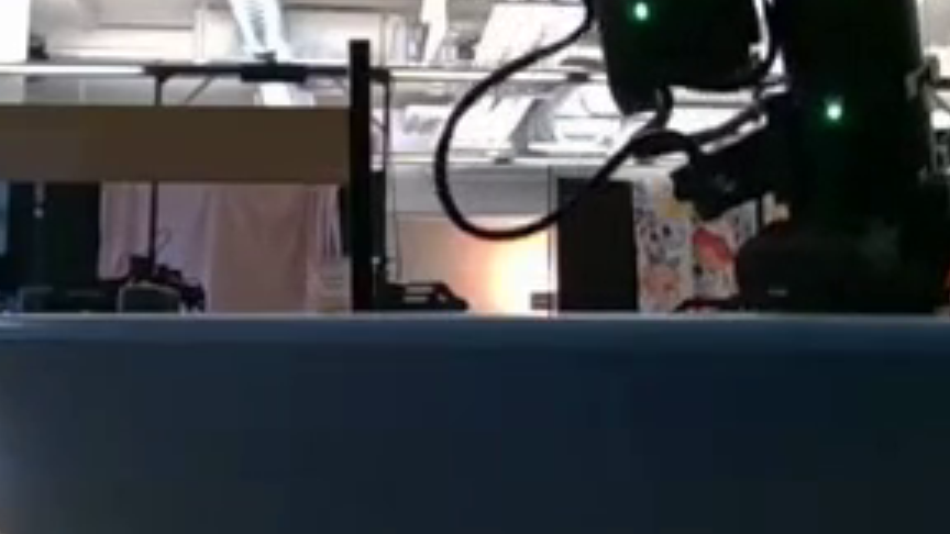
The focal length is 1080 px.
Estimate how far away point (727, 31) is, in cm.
46.2
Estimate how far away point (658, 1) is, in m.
0.470
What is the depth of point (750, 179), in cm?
50.3
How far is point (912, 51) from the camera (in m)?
0.454
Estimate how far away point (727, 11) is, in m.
0.460
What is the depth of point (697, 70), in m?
0.477
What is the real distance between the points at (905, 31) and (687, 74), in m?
0.088
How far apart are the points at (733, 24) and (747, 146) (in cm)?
6.6
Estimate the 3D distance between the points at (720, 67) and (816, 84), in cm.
4.0
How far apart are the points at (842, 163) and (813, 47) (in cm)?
5.2
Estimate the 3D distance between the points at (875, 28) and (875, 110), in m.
0.035
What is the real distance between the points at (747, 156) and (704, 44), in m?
0.062
